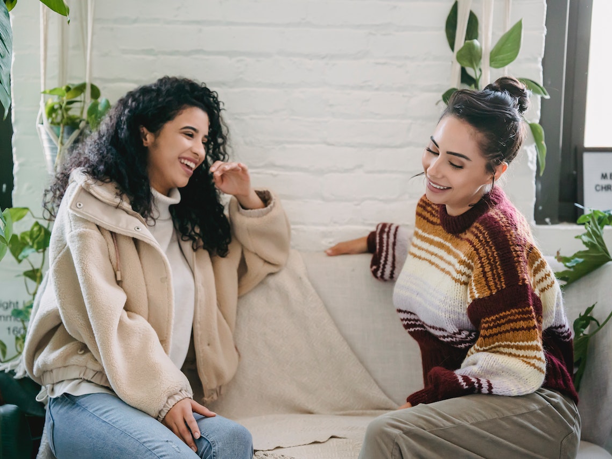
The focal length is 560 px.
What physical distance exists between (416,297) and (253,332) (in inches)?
20.6

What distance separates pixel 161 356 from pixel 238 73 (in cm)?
97

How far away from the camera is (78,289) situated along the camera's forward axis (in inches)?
52.4

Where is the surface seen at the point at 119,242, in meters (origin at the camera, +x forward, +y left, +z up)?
(1.41, 0.47, -0.03)

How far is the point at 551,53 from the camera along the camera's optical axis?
6.19ft

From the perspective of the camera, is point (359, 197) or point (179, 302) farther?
point (359, 197)

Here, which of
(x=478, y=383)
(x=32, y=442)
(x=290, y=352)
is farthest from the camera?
(x=290, y=352)

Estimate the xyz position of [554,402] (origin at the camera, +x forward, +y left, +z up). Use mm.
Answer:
(1215, -542, -378)

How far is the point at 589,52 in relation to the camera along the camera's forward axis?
75.2 inches

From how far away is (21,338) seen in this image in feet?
6.16

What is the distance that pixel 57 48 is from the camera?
1.80 metres

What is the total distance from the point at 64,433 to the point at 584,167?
1.79 m

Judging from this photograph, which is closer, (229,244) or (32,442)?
(32,442)

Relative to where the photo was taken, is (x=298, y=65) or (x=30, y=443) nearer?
(x=30, y=443)

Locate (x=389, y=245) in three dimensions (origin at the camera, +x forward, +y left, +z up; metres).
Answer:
(1.70, -0.25, -0.05)

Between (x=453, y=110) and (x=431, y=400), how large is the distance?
0.66 meters

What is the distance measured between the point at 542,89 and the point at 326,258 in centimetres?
83

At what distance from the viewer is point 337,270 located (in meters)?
1.74

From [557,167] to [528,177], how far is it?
0.18 meters

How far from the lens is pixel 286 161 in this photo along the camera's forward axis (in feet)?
6.13

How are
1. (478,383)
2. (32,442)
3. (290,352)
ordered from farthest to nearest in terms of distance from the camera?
(290,352), (32,442), (478,383)

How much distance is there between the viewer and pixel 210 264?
63.3 inches

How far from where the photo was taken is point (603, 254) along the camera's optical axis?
1.54 meters
